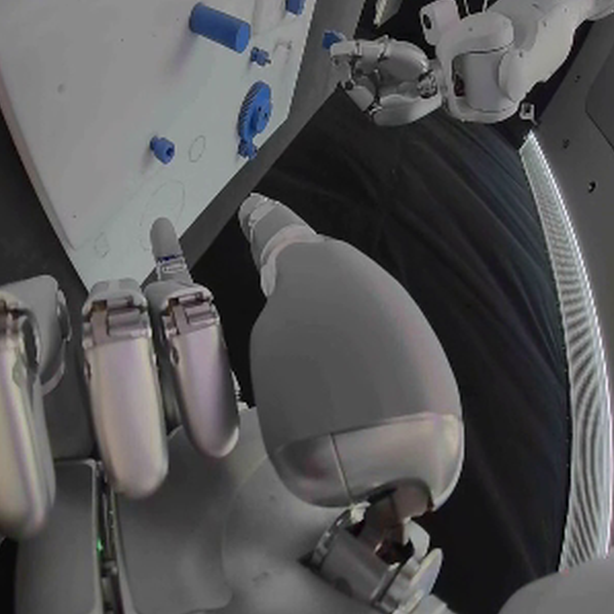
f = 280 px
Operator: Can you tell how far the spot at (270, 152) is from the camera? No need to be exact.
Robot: That's 0.44 m.
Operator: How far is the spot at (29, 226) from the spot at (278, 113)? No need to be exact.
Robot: Just about 0.34 m.
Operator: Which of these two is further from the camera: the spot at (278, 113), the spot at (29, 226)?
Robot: I think the spot at (278, 113).
